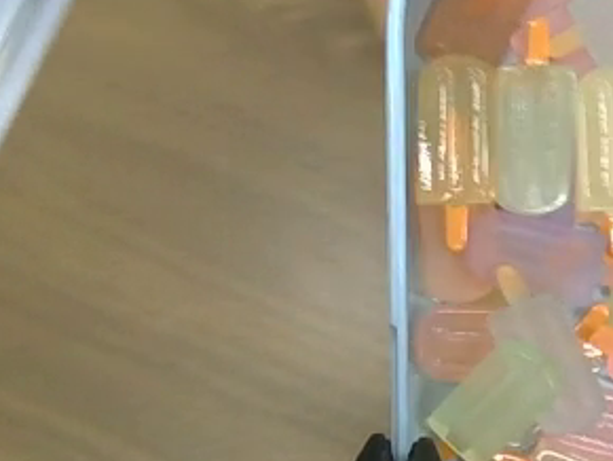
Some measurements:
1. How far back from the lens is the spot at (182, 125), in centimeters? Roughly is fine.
Approximately 30 centimeters.
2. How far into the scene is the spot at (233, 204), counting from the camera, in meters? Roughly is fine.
I'd say 0.30 meters.
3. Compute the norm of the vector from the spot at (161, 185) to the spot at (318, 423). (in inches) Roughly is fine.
Straight line: 4 inches.
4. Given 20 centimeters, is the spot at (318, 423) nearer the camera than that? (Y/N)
N
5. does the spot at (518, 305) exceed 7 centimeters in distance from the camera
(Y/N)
Y
